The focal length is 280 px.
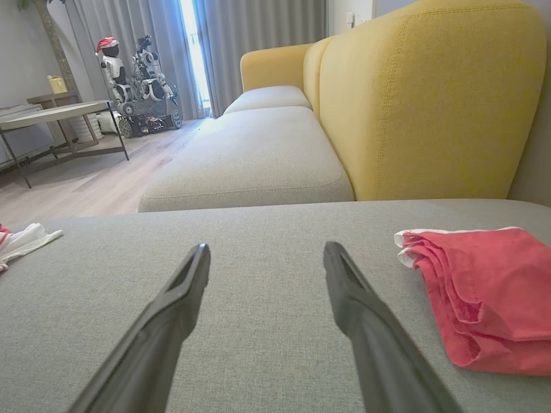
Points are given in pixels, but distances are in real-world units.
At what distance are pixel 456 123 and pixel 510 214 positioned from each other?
206 millimetres

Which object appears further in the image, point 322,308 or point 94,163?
point 94,163

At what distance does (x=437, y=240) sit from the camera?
0.269 meters

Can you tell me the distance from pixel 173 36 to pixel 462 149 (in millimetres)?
3832

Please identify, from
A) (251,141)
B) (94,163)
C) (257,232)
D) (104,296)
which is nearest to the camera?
(104,296)

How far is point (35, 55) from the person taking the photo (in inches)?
111.81

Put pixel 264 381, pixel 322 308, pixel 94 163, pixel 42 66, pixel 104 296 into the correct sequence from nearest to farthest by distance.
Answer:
pixel 264 381 → pixel 322 308 → pixel 104 296 → pixel 94 163 → pixel 42 66

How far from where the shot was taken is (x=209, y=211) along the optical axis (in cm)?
52.7

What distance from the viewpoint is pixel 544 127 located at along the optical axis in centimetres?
53.8

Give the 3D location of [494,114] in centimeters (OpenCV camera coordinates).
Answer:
(40.6, -17.1, 54.4)

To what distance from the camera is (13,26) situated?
2.603 m

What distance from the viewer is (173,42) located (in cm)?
349.5

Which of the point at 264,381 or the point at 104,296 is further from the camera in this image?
the point at 104,296

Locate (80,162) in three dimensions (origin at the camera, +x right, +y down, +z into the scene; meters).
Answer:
(-1.739, -0.394, 2.451)

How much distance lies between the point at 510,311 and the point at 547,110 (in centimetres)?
51.4

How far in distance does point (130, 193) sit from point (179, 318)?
71.96 inches

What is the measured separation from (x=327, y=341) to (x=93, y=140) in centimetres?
360.1

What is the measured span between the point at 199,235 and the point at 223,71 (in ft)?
12.093

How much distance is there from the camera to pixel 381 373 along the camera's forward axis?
0.062m

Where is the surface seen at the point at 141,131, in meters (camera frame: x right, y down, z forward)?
(-1.539, -0.858, 3.230)

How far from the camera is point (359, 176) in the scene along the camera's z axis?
70.1 cm

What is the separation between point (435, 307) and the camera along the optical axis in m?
0.239

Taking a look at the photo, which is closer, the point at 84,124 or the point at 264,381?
the point at 264,381
